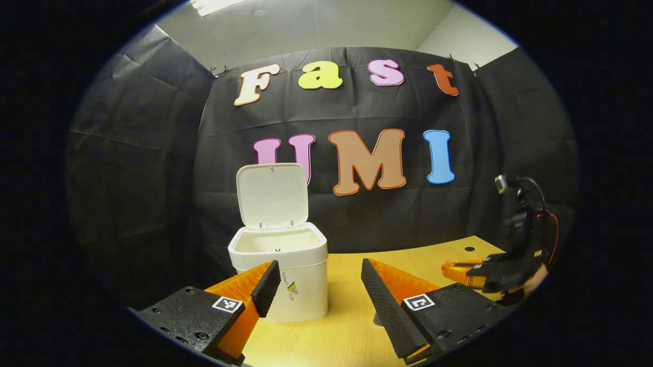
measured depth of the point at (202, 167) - 79.2 cm
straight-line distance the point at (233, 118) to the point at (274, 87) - 29.4 cm
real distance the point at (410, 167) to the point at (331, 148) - 36.2 cm
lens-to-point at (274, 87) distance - 75.2 cm
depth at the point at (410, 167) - 69.1 cm
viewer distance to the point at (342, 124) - 70.6 cm
